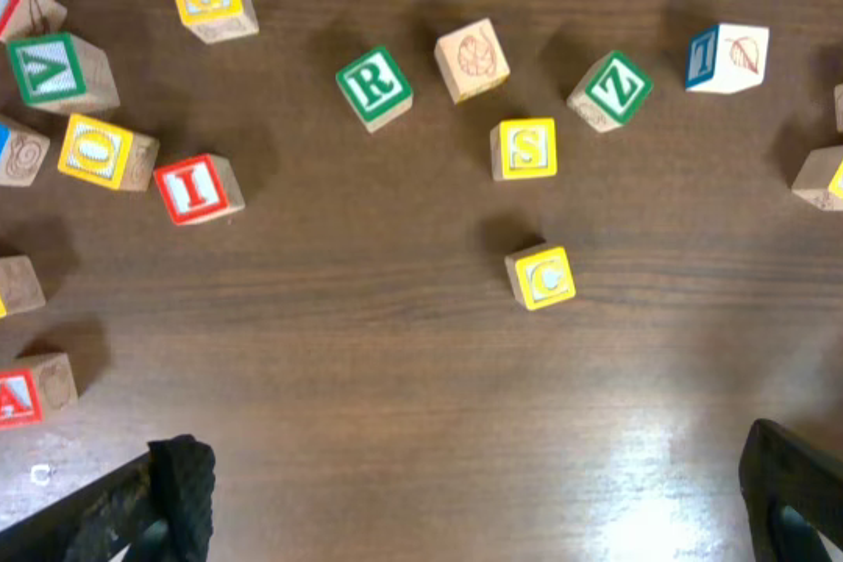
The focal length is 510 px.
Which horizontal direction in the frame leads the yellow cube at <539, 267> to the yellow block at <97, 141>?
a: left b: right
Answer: a: left
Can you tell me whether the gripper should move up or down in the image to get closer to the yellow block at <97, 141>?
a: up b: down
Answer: a: up
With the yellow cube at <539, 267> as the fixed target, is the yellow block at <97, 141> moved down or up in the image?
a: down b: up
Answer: a: down
